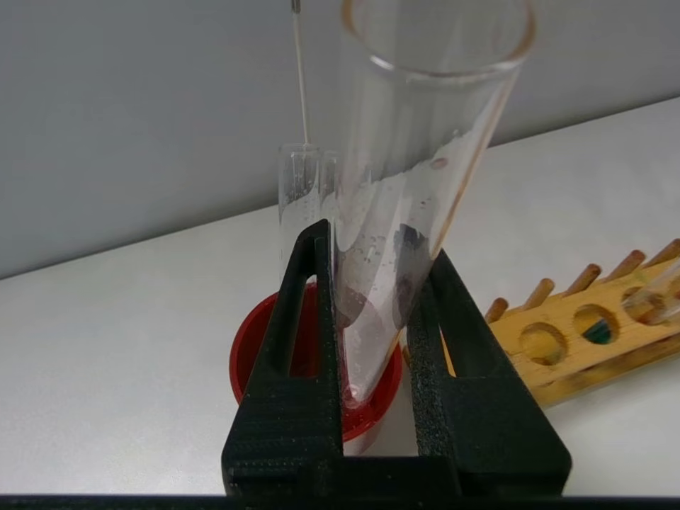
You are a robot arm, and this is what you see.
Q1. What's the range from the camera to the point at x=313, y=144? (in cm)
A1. Relative to the camera, the point at x=313, y=144 sits at a depth of 36.0 cm.

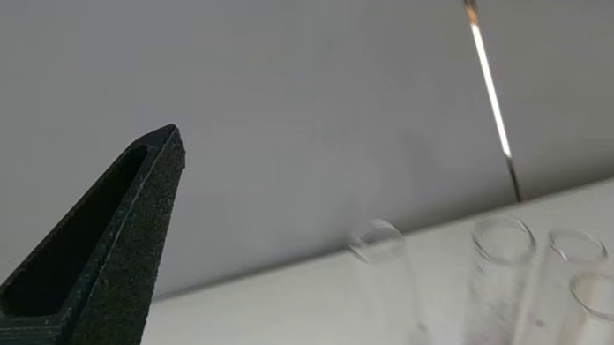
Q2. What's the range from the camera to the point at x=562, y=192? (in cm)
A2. Relative to the camera, the point at x=562, y=192 sits at a depth of 37.4 cm.

